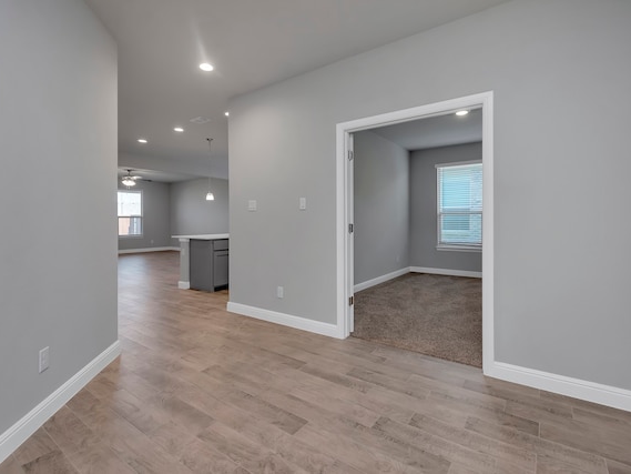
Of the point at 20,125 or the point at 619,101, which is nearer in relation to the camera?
the point at 20,125

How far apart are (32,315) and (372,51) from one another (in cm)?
314

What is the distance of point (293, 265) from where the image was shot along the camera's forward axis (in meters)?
3.49

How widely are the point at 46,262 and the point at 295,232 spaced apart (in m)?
2.12

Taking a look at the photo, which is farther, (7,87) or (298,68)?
(298,68)

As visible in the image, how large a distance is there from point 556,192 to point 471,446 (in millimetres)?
1634

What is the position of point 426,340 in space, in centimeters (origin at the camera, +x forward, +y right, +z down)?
(313, 104, 98)

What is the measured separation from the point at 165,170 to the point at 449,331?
7.91 meters

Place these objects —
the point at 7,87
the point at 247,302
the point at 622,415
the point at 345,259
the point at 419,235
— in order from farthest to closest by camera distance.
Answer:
1. the point at 419,235
2. the point at 247,302
3. the point at 345,259
4. the point at 622,415
5. the point at 7,87

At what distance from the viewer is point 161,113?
4.61 metres

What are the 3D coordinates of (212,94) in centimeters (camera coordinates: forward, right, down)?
(390, -124, -171)

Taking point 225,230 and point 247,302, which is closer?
point 247,302

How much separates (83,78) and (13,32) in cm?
62

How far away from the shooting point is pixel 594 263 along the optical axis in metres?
2.09

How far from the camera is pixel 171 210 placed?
13162 millimetres

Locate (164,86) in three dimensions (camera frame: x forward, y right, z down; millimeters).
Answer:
(3646, -1708, -1704)

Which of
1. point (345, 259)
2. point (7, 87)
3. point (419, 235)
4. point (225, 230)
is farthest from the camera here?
point (225, 230)

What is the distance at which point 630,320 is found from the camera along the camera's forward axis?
2.00 metres

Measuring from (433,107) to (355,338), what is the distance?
2152 millimetres

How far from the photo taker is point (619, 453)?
5.35 ft

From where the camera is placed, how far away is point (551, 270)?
221cm

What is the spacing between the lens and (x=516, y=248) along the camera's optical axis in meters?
2.33

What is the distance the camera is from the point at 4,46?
154cm
